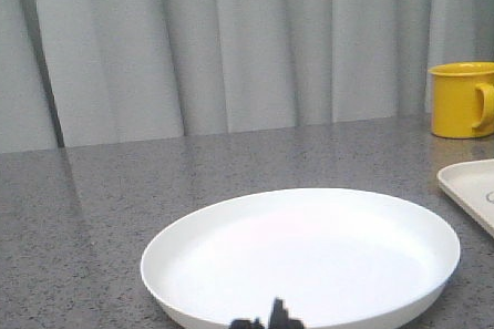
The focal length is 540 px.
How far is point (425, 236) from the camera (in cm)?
34.3
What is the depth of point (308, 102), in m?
0.706
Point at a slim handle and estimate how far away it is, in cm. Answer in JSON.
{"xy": [487, 90], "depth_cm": 54.4}
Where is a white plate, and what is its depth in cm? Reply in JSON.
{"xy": [358, 261], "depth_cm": 34.1}
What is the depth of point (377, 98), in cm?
70.3
